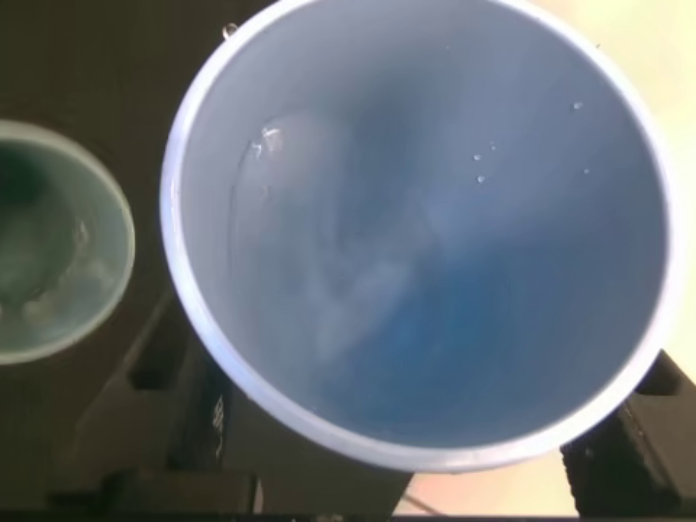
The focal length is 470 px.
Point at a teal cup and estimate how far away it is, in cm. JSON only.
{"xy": [7, 238], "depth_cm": 21.6}
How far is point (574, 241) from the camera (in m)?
0.098
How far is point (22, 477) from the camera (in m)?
0.241
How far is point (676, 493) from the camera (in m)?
0.063
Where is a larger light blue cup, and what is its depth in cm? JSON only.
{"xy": [427, 218], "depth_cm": 13.1}
